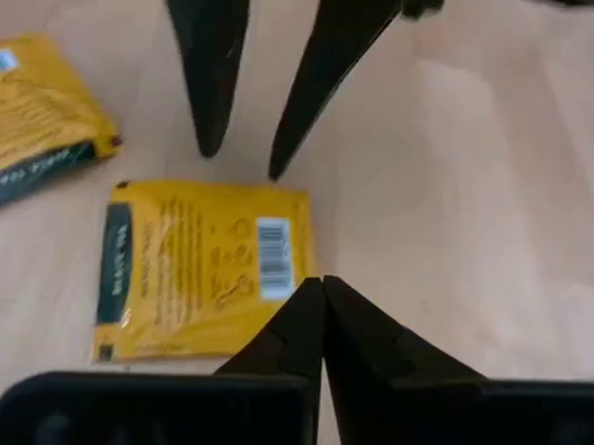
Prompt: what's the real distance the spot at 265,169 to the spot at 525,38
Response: 231mm.

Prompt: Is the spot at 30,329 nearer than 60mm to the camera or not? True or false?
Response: False.

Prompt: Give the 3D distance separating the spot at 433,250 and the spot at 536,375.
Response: 60mm.

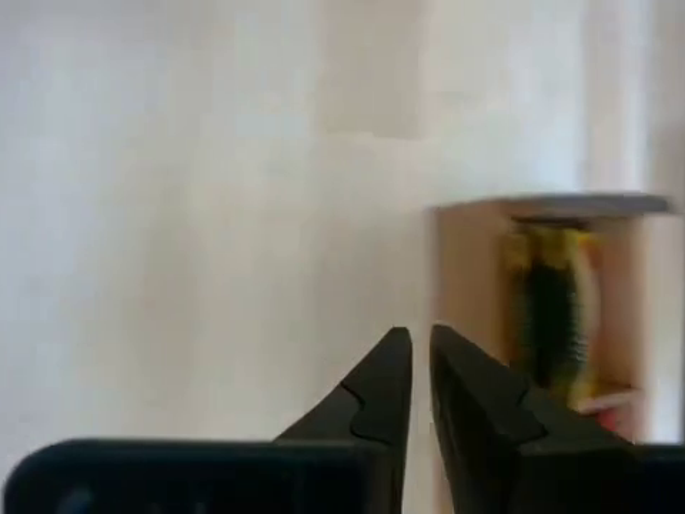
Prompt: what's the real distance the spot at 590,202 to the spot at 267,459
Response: 156mm.

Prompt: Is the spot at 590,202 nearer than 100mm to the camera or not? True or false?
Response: False.

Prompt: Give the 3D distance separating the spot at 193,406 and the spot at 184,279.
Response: 48mm.

